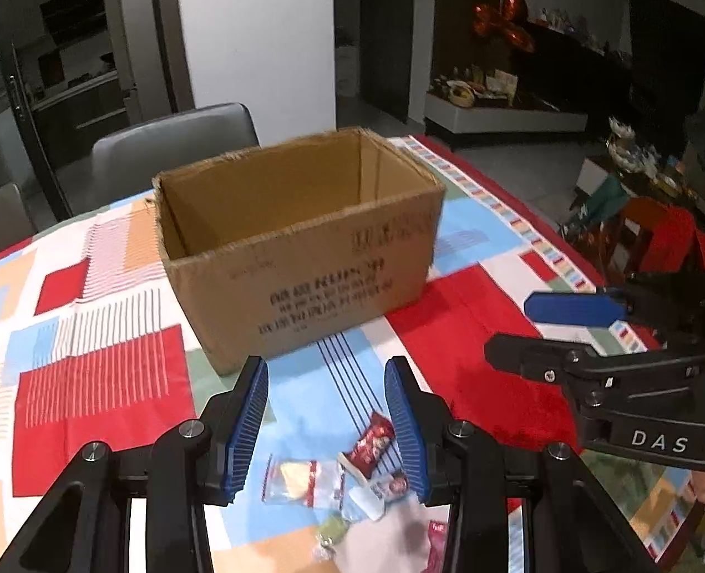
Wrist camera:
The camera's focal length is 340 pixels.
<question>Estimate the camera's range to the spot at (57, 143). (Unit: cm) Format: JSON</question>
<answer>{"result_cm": 209}</answer>
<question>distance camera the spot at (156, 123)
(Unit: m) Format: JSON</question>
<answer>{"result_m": 0.56}</answer>
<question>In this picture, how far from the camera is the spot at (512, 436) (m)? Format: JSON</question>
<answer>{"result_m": 0.27}</answer>
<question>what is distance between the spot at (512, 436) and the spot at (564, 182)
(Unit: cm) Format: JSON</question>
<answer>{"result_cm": 260}</answer>
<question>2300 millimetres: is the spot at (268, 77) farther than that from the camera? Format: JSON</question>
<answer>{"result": false}</answer>
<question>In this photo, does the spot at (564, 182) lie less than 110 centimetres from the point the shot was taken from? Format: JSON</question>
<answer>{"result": false}</answer>
